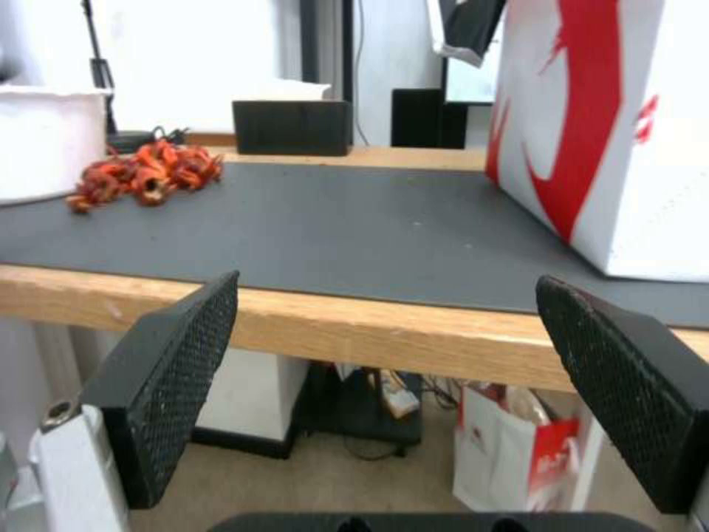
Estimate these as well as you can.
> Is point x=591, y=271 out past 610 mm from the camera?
No
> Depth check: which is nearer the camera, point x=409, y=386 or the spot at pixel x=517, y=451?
The spot at pixel x=517, y=451
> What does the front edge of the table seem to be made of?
It seems to be made of light-colored wood.
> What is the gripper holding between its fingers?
Nothing
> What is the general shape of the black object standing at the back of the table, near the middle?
A rectangular block
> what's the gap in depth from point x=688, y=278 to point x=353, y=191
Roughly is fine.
About 221 mm
